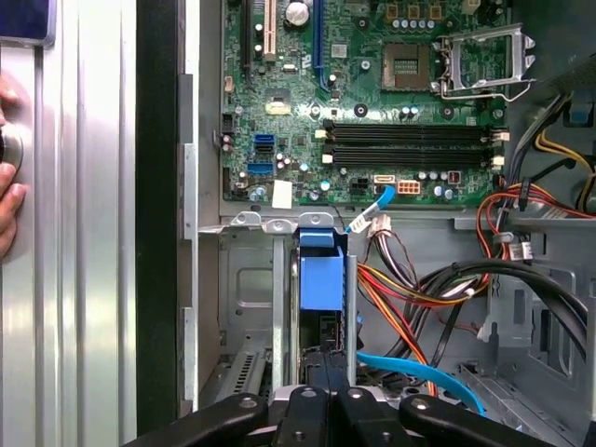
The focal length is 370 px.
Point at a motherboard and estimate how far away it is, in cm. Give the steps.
Pixel: (350, 100)
Opposite edges: (223, 101), (506, 103)
Size in the image = √((506 − 223)² + (103 − 101)²) = 283 px
Physical size ≈ 24.8 cm
Distance from the camera = focal length × physical size / size in the image = 370 × 24.8 / 283 = 32.4 cm
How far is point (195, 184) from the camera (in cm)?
17.4
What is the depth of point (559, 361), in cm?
31.5
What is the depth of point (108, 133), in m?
0.34
